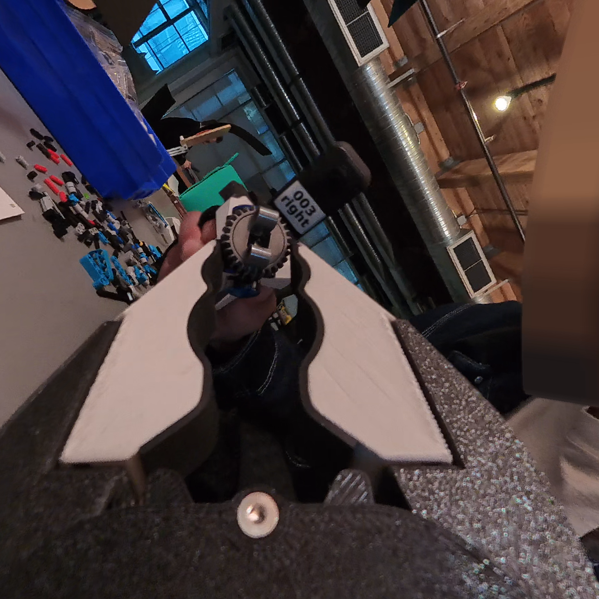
[INFO] point (348, 419) distance to camera: 72 mm
[INFO] depth at point (16, 74): 387 mm
[INFO] point (113, 352) z-depth: 80 mm
[INFO] closer one (point (174, 121), point (52, 236)): point (52, 236)
